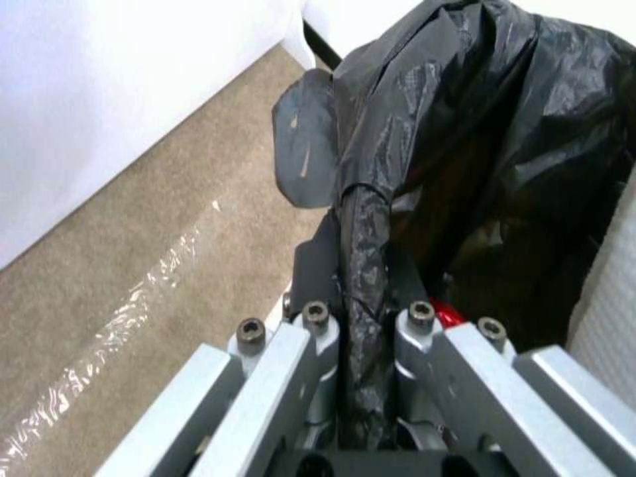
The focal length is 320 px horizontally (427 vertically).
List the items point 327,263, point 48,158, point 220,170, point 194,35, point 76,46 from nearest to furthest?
point 327,263
point 76,46
point 48,158
point 194,35
point 220,170

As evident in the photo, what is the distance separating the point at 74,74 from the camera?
42.1cm

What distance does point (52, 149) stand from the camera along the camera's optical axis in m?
0.452

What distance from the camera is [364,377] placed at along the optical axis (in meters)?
0.094

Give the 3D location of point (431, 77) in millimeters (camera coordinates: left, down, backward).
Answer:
(-43, -45, -120)

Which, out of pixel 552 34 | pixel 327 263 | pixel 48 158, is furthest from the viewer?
pixel 48 158

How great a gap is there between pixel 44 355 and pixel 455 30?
600 millimetres

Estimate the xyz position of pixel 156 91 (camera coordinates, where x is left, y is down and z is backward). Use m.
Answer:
(0.300, -0.206, -0.603)

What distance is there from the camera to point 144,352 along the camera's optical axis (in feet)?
1.752

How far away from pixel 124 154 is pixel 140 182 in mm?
53

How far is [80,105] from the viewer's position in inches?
17.98

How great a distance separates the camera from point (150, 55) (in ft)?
1.766

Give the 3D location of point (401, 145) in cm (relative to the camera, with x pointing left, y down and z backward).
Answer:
(-2.9, -2.4, -11.2)

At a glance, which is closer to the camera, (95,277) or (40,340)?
(40,340)

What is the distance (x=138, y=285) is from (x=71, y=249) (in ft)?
0.376

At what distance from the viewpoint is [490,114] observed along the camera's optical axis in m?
0.151

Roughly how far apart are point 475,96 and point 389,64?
0.154 ft

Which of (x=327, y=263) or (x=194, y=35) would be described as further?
(x=194, y=35)

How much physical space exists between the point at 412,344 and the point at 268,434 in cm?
4.6

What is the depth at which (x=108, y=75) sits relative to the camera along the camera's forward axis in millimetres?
477

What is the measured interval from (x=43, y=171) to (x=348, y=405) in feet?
1.801

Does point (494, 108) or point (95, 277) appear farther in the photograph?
point (95, 277)

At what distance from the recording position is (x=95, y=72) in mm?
451
